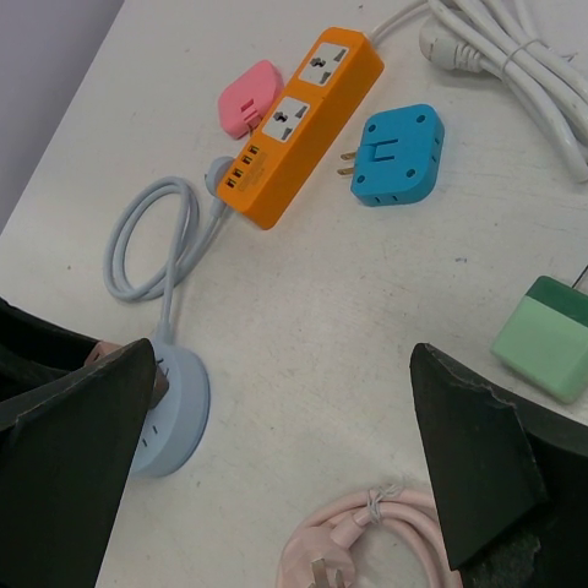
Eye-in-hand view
Q: Does the pink plug at (248, 98) appear on the left or right relative to the tool tip? Use a full sentence.
A: The lateral correction needed for the pink plug at (248, 98) is to the left.
Q: Is the gripper's aim off the orange power strip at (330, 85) by no more than 2 cm?
A: no
Q: does the gripper need to shift right to line up with the green two-pronged plug at (561, 333)
A: yes
Q: Project the fingertip-to-pink plug at (248, 98) vector onto the approach axis: how long is it (centimeters)? Use a full sentence.
A: For the fingertips to be even with the pink plug at (248, 98), the arm must advance 32.8 cm.
